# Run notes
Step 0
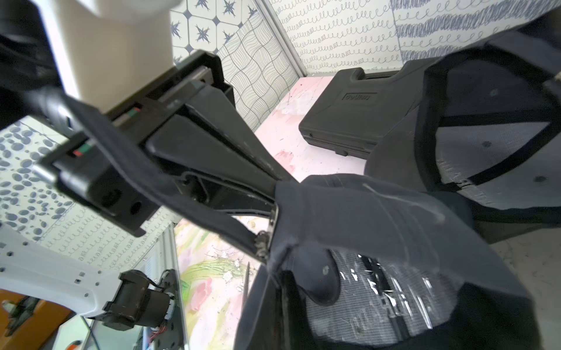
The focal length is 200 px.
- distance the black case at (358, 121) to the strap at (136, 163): 0.355 m
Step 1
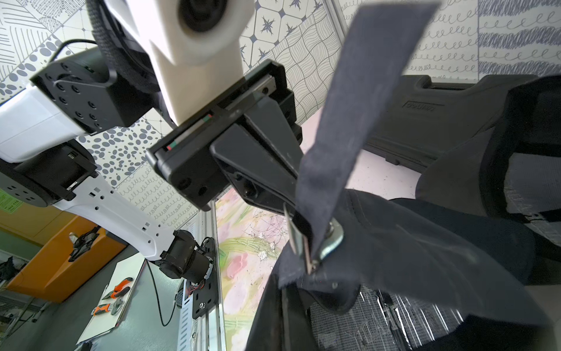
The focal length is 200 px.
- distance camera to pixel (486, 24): 0.368 m
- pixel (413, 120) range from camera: 0.371 m
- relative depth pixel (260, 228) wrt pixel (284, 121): 0.416 m
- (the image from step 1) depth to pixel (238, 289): 0.442 m
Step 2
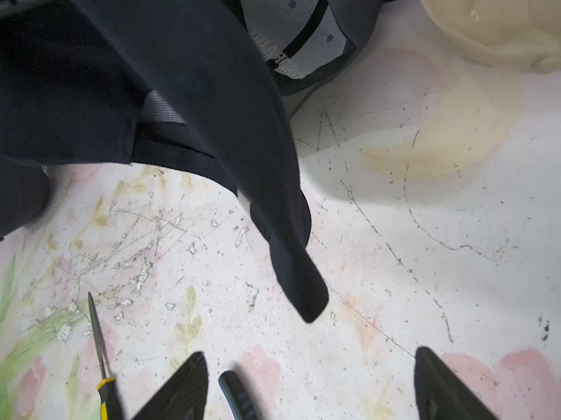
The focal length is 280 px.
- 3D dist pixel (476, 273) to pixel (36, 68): 0.290 m
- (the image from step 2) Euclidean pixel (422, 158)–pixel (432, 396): 0.200 m
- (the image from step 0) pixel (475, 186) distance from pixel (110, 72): 0.370 m
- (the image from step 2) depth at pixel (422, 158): 0.234 m
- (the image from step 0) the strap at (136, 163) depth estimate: 0.077 m
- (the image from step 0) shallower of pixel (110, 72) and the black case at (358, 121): Pixel (110, 72)
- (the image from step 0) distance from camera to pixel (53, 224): 0.550 m
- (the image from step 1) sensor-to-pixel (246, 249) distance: 0.508 m
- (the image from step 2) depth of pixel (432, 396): 0.078 m
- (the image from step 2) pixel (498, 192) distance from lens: 0.200 m
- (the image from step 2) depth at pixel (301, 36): 0.334 m
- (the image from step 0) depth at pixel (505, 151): 0.250 m
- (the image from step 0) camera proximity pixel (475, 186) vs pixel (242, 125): Pixel (242, 125)
